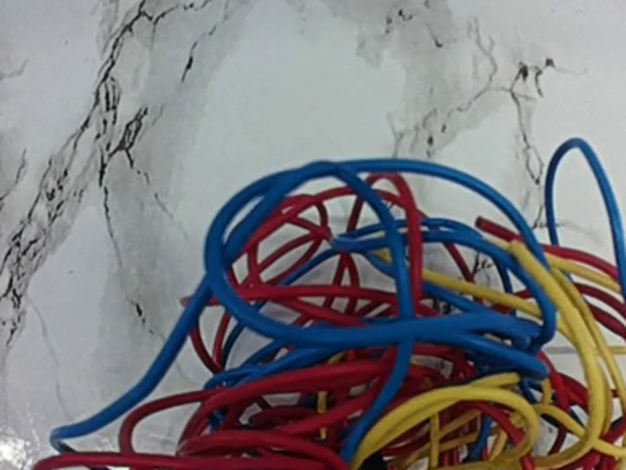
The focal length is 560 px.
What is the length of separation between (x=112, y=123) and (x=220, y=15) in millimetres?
46

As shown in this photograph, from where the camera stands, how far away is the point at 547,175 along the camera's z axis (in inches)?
5.46

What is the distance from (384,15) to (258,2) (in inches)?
1.52

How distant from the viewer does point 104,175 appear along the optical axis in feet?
0.46

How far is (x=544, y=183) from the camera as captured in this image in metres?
0.14

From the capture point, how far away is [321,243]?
0.430 ft

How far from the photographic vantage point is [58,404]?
0.12m

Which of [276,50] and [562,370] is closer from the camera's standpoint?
[562,370]

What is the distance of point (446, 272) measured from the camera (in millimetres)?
131

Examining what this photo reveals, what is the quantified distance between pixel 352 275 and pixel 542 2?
0.11 meters

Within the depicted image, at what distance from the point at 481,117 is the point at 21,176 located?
0.13 m

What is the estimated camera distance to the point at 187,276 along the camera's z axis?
13.1 centimetres

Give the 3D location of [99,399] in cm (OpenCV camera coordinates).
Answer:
(-5.0, 3.9, 12.1)

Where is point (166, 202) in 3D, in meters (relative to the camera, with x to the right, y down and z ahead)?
(-0.037, -0.008, 0.137)

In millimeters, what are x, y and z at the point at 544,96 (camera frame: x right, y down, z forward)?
(67, -39, 148)

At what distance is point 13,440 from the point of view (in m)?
0.12

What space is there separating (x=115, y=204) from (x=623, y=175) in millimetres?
138

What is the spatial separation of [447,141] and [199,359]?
83 millimetres

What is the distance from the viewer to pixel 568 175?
0.14 metres

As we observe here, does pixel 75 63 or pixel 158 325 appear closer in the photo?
pixel 158 325

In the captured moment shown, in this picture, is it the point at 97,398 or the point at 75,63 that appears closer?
the point at 97,398
